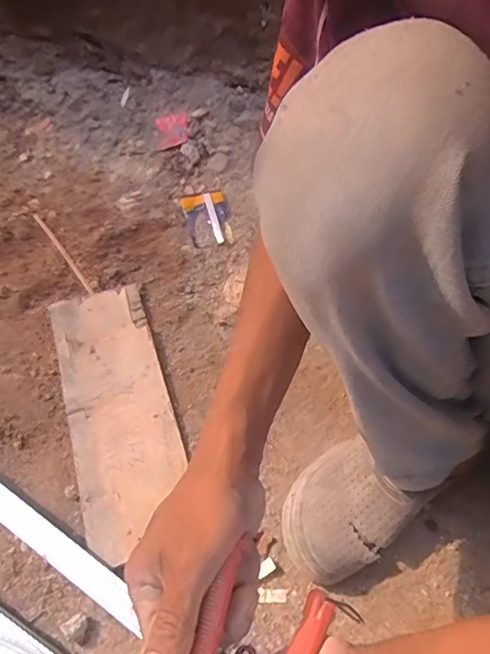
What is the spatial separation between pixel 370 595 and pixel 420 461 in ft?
0.54

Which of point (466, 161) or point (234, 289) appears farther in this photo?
point (234, 289)

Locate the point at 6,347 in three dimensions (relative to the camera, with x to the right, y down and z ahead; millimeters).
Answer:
(-306, 26, 661)

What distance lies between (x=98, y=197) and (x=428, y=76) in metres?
0.72

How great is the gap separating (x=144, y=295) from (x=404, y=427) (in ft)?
1.45

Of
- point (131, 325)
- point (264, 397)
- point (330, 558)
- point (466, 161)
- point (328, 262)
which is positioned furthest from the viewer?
point (131, 325)

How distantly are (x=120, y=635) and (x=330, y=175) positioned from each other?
1.567ft

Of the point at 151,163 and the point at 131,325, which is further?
the point at 151,163

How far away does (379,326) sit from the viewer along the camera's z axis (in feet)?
0.85

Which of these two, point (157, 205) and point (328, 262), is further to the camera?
point (157, 205)

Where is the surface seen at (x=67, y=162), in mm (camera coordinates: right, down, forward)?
(-304, -281, 881)

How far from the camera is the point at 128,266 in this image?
75.2 centimetres

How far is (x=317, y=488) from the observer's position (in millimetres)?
510

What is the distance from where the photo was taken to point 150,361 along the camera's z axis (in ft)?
2.10

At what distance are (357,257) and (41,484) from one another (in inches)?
19.25

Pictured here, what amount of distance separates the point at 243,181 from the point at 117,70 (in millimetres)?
351

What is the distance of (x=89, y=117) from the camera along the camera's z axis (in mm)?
920

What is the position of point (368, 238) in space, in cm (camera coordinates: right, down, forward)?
(5.0, -3.6, 21.1)

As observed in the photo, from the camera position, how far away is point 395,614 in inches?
19.02

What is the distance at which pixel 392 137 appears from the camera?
19.0 centimetres

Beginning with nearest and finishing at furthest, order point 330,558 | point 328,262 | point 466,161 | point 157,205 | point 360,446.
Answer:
point 466,161 < point 328,262 < point 330,558 < point 360,446 < point 157,205

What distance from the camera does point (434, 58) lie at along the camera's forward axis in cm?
18.9

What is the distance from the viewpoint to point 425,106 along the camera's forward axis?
7.31 inches
